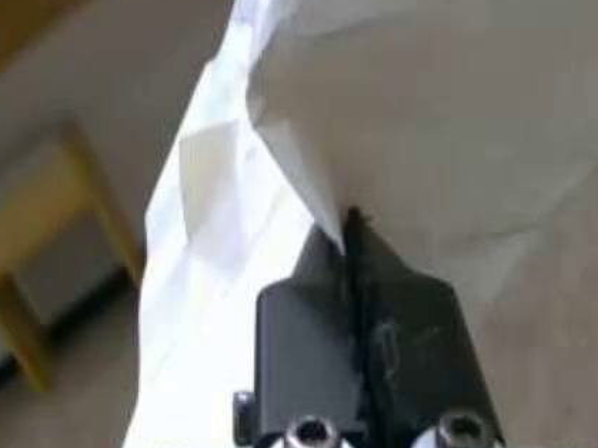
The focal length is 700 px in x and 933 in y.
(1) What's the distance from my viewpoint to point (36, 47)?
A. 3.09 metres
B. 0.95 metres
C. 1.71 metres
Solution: C
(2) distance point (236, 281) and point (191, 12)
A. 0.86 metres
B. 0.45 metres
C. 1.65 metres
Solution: C
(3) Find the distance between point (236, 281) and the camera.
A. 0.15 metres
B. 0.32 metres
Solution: A
